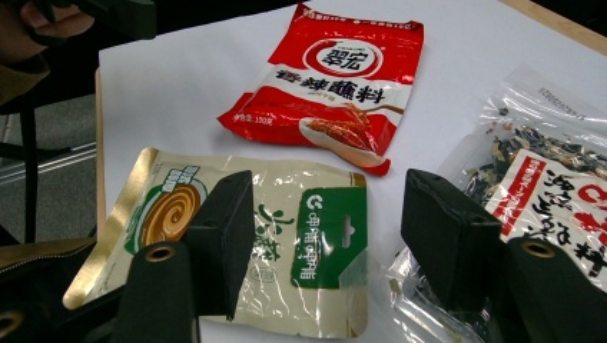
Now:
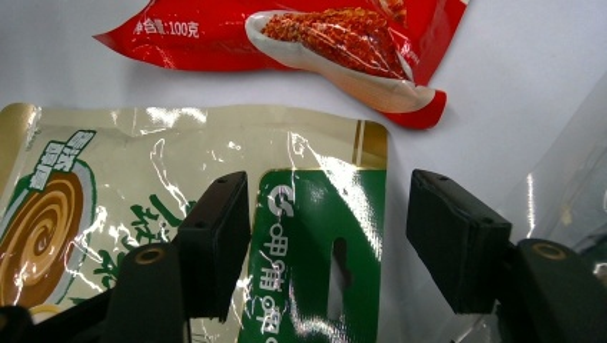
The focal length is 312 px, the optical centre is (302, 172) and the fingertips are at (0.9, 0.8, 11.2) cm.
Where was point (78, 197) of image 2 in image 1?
[196, 197]
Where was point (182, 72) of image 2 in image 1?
[253, 142]
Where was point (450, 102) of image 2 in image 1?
[392, 165]
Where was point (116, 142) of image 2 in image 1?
[216, 172]
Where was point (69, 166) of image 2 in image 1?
[188, 181]
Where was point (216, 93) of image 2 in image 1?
[270, 154]
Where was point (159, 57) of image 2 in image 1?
[244, 133]
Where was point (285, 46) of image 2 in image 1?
[317, 134]
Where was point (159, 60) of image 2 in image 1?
[244, 134]
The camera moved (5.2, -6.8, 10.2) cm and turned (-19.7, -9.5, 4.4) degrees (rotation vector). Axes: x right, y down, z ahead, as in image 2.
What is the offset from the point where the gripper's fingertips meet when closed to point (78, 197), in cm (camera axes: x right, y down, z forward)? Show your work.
In image 1: (196, 197)
Lens distortion: small
With the camera's turn undone = (196, 197) rotated by (19.7, 9.5, -4.4) degrees = (247, 95)
Shift in x = 247 - 78 = 169 px
Pixels from centre = 247 - 302 = -55 px
Depth = (focal length * move right - pixels from centre * move ahead) / shift = (312 * 5.2 - (-55) * 10.2) / 169 = (1622.4 - (-561)) / 169 = 2183.4 / 169 = 12.9 cm
Right of the camera ~ -9.4 cm
Down from the camera ~ 1.1 cm
Offset = (right, down, depth) - fingertips = (-9.4, 1.1, 12.9) - (0.9, 0.8, 11.2) = (-10.3, 0.3, 1.7) cm
Is that point where the fingertips would close? no
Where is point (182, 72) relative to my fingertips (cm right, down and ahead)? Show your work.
In image 1: (253, 142)
Lens distortion: small
With the camera's turn undone = (253, 142) rotated by (19.7, 9.5, -4.4) degrees = (297, 29)
Shift in x = 297 - 182 = 115 px
Pixels from centre = 297 - 302 = -5 px
Depth = (focal length * move right - pixels from centre * move ahead) / shift = (312 * 5.2 - (-5) * 10.2) / 115 = (1622.4 - (-51)) / 115 = 1673.4 / 115 = 14.6 cm
Right of the camera = (x - centre x) * depth / focal length = (182 - 302) * 14.6 / 312 = -5.6 cm
Down from the camera = (y - centre y) * depth / focal length = (72 - 172) * 14.6 / 312 = -4.7 cm
Offset = (right, down, depth) - fingertips = (-5.6, -4.7, 14.6) - (0.9, 0.8, 11.2) = (-6.5, -5.5, 3.4) cm
Is that point where the fingertips would close? no
